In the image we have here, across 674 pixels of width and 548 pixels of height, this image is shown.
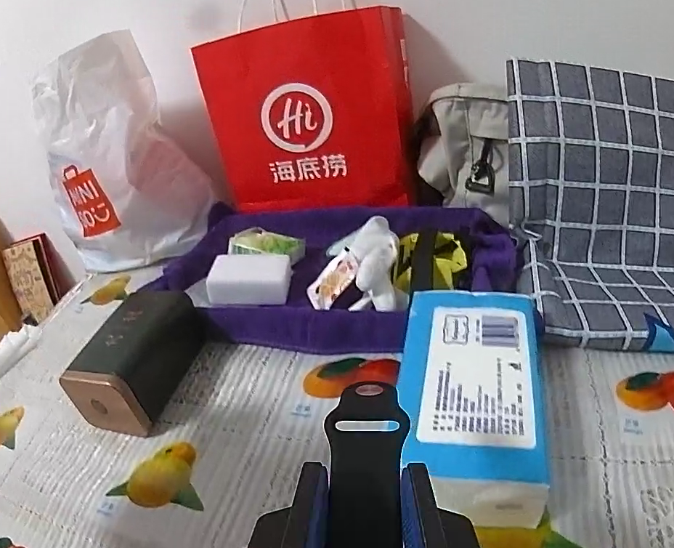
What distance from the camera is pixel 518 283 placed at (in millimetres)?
382

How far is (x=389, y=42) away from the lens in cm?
45.0

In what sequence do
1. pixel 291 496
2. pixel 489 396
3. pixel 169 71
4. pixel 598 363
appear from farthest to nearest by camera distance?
pixel 169 71 > pixel 598 363 > pixel 291 496 > pixel 489 396

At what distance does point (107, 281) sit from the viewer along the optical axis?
587 millimetres

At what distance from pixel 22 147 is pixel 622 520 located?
3.555 feet

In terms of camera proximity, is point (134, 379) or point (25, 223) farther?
point (25, 223)

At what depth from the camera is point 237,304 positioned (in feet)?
1.457

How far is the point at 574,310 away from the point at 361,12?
1.209 ft

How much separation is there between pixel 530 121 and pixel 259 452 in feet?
1.237

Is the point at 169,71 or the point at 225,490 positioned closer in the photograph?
the point at 225,490

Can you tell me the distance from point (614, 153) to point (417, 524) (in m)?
0.433

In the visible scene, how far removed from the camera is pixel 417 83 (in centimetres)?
55.3

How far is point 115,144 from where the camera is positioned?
0.480 metres

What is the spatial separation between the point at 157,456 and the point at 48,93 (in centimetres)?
45.2

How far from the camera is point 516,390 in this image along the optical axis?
233 millimetres

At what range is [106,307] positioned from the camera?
1.735 feet

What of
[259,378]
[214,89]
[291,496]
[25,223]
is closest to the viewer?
[291,496]

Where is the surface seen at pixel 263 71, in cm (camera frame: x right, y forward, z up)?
(-8.6, 47.8, 23.8)

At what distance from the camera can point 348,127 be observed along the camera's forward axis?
494 mm

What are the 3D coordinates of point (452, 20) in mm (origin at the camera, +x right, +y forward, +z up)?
(138, 500, 336)

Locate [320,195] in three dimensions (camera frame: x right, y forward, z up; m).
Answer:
(-0.020, 0.547, 0.097)

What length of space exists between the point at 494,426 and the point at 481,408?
0.014 m

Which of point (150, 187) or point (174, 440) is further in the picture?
point (150, 187)
